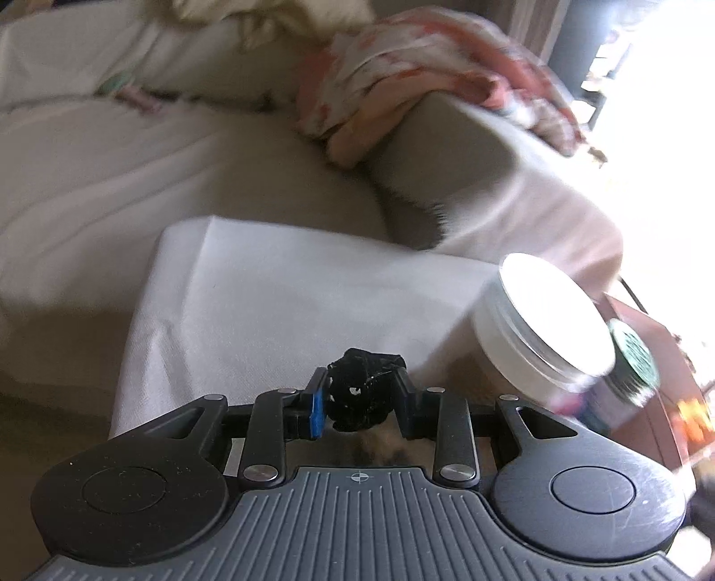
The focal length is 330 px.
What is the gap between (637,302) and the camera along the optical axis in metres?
1.585

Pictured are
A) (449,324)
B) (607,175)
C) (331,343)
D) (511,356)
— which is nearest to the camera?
(511,356)

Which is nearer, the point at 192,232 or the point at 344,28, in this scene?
the point at 192,232

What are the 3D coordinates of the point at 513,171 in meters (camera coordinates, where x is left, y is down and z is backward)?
(-0.136, -0.110, -0.261)

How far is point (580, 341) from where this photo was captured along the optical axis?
0.133 m

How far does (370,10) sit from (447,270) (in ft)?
2.336

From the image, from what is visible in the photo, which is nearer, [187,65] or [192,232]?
[192,232]

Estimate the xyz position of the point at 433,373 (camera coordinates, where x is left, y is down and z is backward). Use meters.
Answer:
(-0.042, 0.044, -0.183)

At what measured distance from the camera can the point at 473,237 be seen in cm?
30.3

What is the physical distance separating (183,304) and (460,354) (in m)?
0.164

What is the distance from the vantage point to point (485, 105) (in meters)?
0.370

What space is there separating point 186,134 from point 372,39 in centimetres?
34.6

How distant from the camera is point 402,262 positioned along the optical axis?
292 mm

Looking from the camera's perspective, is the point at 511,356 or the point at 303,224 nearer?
the point at 511,356

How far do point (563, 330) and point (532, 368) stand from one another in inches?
0.93

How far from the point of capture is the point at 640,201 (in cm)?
163.3

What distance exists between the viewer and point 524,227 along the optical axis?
12.11 inches

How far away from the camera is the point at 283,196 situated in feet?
1.388

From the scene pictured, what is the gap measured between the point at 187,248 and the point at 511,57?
1.687ft

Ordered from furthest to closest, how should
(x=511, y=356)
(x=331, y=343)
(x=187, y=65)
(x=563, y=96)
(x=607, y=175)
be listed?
(x=607, y=175) → (x=187, y=65) → (x=563, y=96) → (x=331, y=343) → (x=511, y=356)

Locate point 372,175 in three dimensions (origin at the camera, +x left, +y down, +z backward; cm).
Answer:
(-2.1, -20.3, -54.2)

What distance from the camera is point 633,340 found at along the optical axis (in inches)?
7.96

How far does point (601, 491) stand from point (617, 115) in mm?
2861
